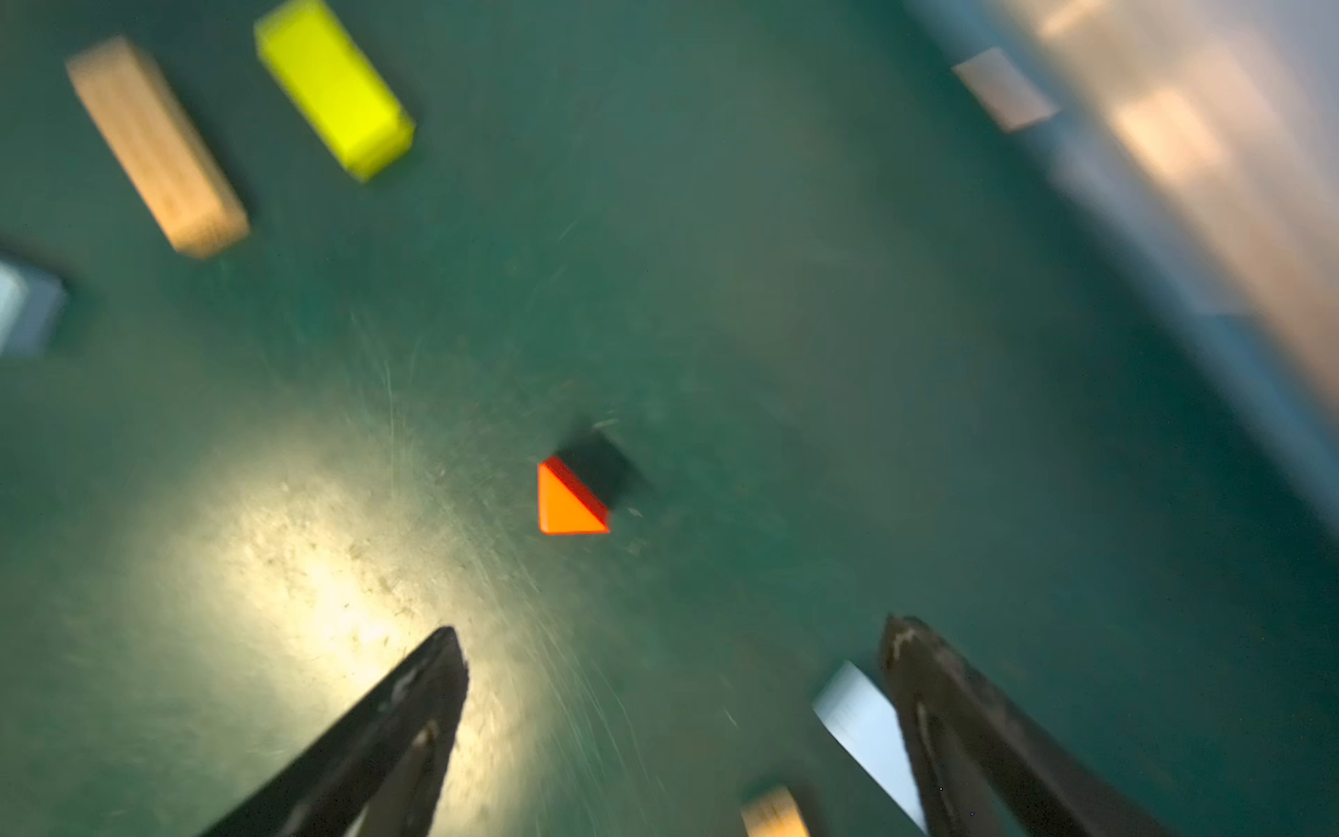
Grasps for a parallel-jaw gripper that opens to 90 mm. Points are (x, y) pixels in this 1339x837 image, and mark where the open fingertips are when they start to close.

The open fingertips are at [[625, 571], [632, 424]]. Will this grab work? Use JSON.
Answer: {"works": false, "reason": "slips"}

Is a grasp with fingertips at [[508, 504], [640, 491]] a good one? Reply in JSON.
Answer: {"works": true}

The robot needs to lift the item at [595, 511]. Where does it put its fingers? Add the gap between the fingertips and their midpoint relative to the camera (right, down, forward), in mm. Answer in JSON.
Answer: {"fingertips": [[522, 456], [631, 527]], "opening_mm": 59, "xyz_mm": [-41, 36, 219]}

